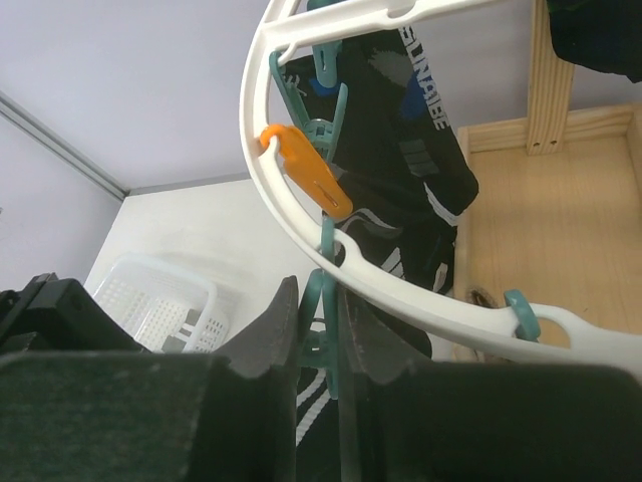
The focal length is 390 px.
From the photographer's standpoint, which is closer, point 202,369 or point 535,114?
point 202,369

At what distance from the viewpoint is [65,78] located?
0.706m

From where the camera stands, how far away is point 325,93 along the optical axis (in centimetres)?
23.5

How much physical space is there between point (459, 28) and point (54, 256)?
931 millimetres

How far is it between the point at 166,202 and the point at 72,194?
9.04 inches

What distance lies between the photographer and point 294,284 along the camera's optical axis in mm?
139

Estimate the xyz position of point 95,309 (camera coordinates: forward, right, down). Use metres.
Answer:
(0.189, -0.110, 0.031)

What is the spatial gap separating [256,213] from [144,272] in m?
0.236

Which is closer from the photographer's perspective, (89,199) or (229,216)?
(229,216)

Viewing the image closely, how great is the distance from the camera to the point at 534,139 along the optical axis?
1.925ft

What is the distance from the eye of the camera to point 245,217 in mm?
793

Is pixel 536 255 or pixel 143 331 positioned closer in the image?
pixel 536 255

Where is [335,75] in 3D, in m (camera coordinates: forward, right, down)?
(0.230, 0.008, -0.100)

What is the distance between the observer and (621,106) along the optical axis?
0.545 metres

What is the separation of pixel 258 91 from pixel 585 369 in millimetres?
183

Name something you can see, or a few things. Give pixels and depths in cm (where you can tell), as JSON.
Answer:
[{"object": "white hanger", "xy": [301, 235]}, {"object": "orange peg", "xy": [306, 171], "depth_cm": 19.1}, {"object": "teal peg", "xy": [328, 331]}]

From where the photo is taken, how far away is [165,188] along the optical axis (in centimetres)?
95.8

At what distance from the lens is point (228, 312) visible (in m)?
0.683
